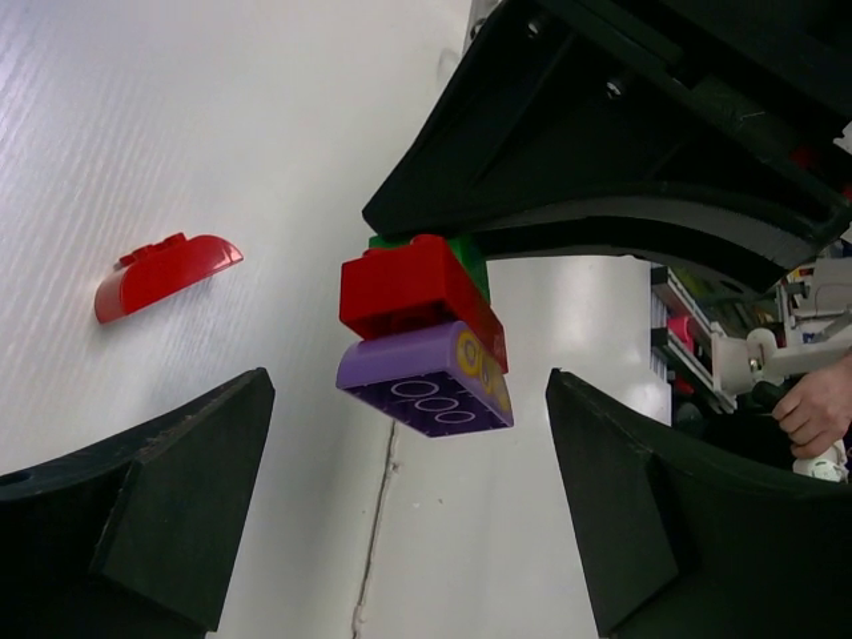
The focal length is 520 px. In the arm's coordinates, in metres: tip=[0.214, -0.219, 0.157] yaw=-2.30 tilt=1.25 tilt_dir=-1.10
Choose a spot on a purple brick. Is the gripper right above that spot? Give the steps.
Purple brick: pixel (430, 378)
Where the gripper would land: (407, 384)
Offset right in the picture ≈ -0.008 m, after correcting for the viewing angle (in raw pixels, the point is right of the landing spot)
Offset up in the picture ≈ 0.000 m
Picture right, in the arm's axes = (cos(yaw), sin(yaw)) = (cos(-2.30), sin(-2.30)) = (-0.666, -0.746)
Picture up, in the arm's axes = (-sin(yaw), cos(yaw)) = (0.746, -0.666)
Move = offset right · picture right + offset up · picture up = -0.008 · (-0.666, -0.746) + 0.000 · (0.746, -0.666) = (0.005, 0.006) m
Goal = tip + move = (0.214, -0.219) + (0.005, 0.006) = (0.219, -0.213) m
Distance to move = √(0.005² + 0.006²) = 0.008 m
Lined up (within 0.02 m)? 0.008 < 0.02, so yes
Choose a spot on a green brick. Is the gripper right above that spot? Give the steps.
Green brick: pixel (466, 252)
Where the gripper would land: (407, 384)
Offset right in the picture ≈ 0.019 m
Offset up in the picture ≈ 0.042 m
Picture right, in the arm's axes = (cos(yaw), sin(yaw)) = (cos(-2.30), sin(-2.30)) = (-0.666, -0.746)
Picture up, in the arm's axes = (-sin(yaw), cos(yaw)) = (0.746, -0.666)
Move = offset right · picture right + offset up · picture up = 0.019 · (-0.666, -0.746) + 0.042 · (0.746, -0.666) = (0.019, -0.042) m
Goal = tip + move = (0.214, -0.219) + (0.019, -0.042) = (0.233, -0.261) m
Distance to move = √(0.019² + (-0.042)²) = 0.046 m
Lined up (within 0.02 m)? 0.046 ≥ 0.02, so no
